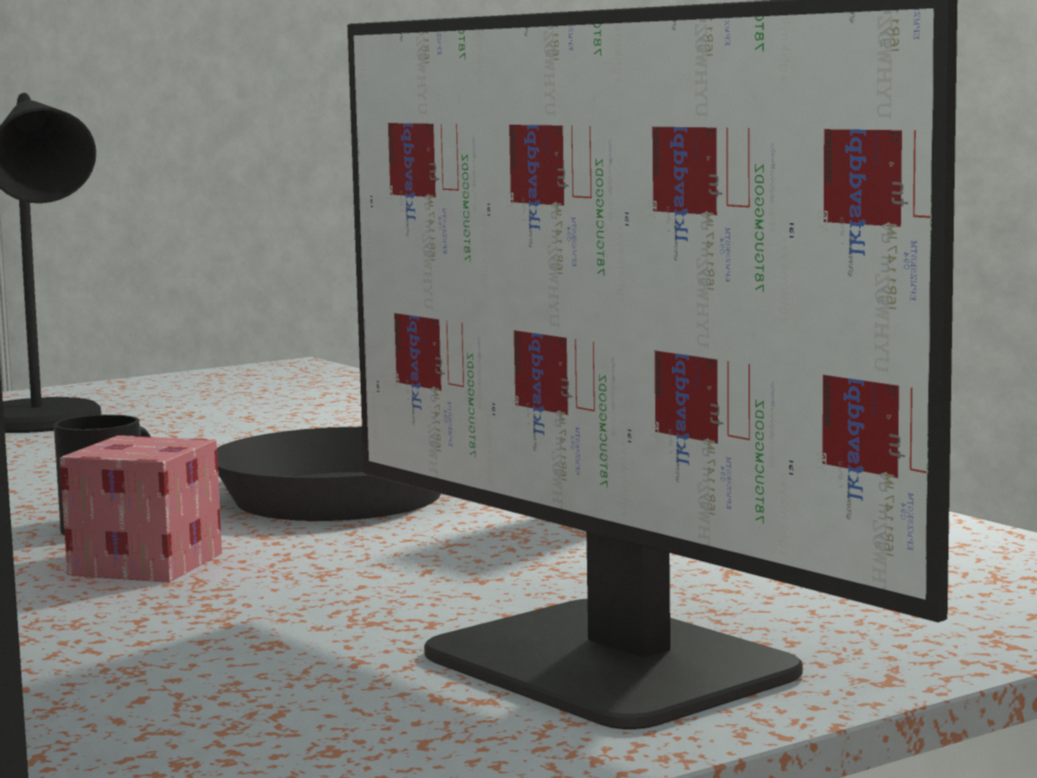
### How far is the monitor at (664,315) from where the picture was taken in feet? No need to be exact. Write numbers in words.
Four feet

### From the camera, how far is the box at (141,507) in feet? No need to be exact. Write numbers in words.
Five feet

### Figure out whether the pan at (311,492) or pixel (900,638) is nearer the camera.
Pixel (900,638)

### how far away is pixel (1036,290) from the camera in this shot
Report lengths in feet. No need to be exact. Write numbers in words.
Fourteen feet

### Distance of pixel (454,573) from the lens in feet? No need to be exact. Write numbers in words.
Five feet

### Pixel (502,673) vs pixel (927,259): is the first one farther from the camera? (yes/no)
Yes

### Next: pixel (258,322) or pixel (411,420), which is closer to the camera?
Pixel (411,420)

